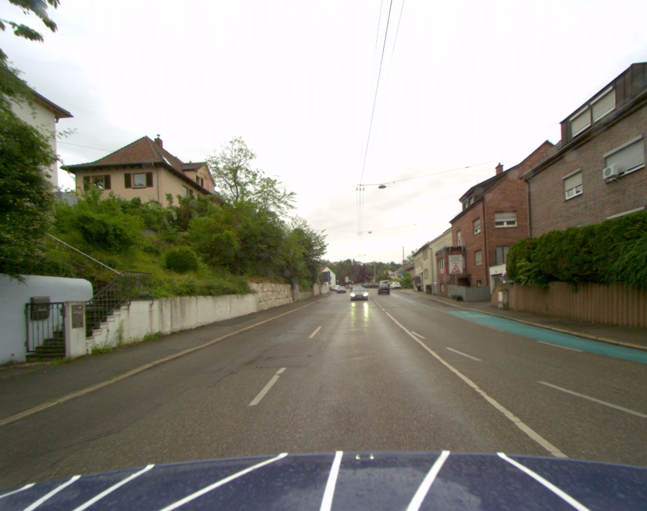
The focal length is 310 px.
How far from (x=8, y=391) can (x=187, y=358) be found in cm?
347

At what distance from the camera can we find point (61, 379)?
22.0 ft

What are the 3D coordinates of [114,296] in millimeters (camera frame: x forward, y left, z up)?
(11226, 7197, -1465)

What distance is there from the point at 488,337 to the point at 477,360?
3768 millimetres

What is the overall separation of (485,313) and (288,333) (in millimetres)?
11652

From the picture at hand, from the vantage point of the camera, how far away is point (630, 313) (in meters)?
10.1

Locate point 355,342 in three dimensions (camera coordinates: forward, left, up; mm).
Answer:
(9544, -1004, -2743)

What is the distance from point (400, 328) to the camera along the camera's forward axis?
40.4 ft

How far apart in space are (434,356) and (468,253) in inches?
1024

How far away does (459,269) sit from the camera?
88.6ft

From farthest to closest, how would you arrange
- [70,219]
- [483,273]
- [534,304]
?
[483,273] → [534,304] → [70,219]

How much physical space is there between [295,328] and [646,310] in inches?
496

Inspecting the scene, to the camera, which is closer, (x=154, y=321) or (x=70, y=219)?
(x=154, y=321)

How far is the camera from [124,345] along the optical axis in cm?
970

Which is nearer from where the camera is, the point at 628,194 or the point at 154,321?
the point at 154,321

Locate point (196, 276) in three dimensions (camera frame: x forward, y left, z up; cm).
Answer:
(1619, 635, -112)

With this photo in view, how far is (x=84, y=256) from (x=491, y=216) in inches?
1049

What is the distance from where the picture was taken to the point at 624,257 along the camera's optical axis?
9847 mm

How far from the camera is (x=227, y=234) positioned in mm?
18167

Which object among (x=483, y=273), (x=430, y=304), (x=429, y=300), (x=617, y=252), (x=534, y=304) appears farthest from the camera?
(x=429, y=300)

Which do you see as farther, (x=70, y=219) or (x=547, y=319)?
(x=547, y=319)

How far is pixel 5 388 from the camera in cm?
616

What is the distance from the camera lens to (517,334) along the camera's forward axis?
10.8 meters
